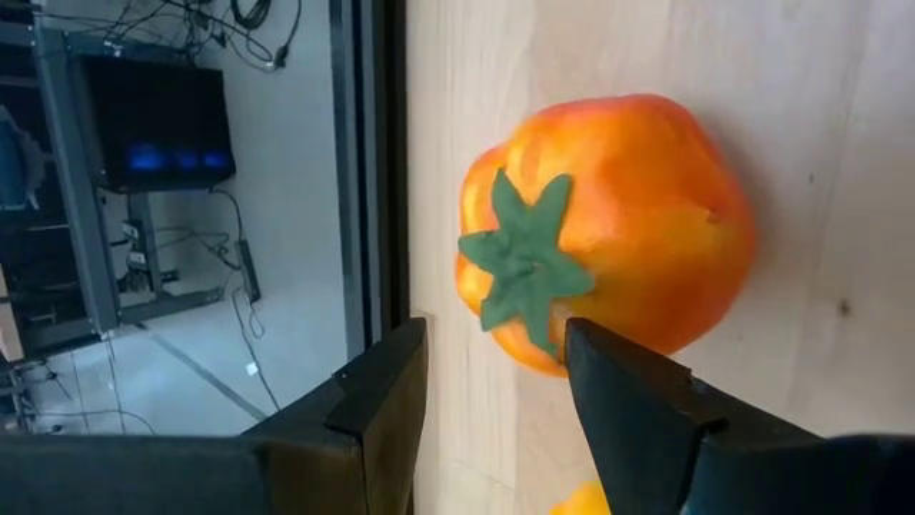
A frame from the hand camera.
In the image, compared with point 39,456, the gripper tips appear higher.
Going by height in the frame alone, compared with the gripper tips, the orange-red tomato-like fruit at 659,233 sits higher.
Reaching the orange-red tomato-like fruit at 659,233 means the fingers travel 0.035 meters right, 0.025 meters up and 0.005 meters forward.
